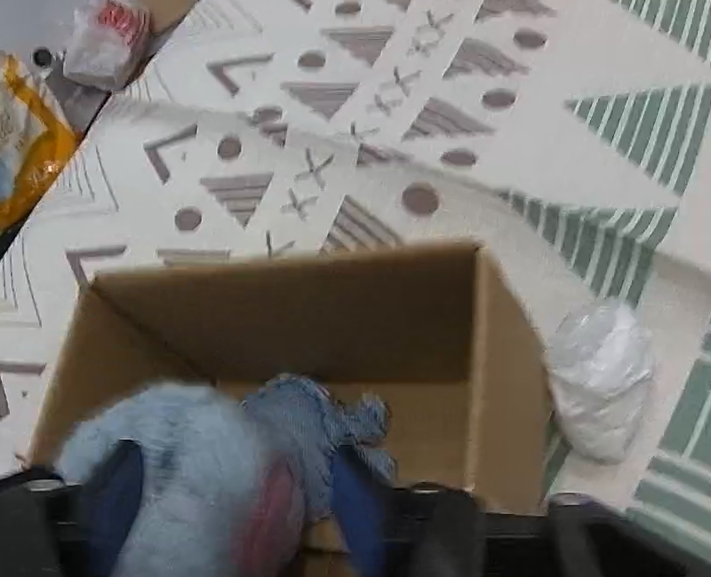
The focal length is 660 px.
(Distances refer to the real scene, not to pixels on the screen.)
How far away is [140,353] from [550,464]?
0.17 meters

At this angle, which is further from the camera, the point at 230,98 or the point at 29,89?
the point at 29,89

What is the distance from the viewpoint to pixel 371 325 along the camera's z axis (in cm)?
22.4

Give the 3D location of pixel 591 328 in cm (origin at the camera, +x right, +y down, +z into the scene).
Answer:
(7.9, 1.3, 21.2)

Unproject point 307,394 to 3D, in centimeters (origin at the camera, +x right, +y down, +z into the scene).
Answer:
(-1.8, 4.2, 25.8)

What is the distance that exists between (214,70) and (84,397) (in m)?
0.26

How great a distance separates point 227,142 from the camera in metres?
0.36

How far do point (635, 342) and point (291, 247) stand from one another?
0.567 feet

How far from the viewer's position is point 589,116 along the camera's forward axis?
299mm

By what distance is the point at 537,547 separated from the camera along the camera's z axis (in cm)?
8.9

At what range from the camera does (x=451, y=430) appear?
0.25m

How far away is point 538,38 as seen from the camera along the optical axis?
332mm

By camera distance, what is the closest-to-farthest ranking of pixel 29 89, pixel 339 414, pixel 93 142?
pixel 339 414 < pixel 93 142 < pixel 29 89

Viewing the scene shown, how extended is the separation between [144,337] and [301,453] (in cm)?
8.2

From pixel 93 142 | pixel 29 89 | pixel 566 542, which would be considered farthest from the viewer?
pixel 29 89

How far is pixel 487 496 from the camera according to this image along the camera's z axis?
151mm

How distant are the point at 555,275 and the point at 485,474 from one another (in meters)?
0.13

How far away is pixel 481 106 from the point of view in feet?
1.07

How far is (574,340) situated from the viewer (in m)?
0.21

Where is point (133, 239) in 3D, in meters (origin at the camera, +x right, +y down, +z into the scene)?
(-0.125, -0.029, 0.362)

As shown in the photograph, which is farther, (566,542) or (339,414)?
(339,414)

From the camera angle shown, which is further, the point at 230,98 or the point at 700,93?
the point at 230,98

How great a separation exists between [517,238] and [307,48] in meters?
0.20
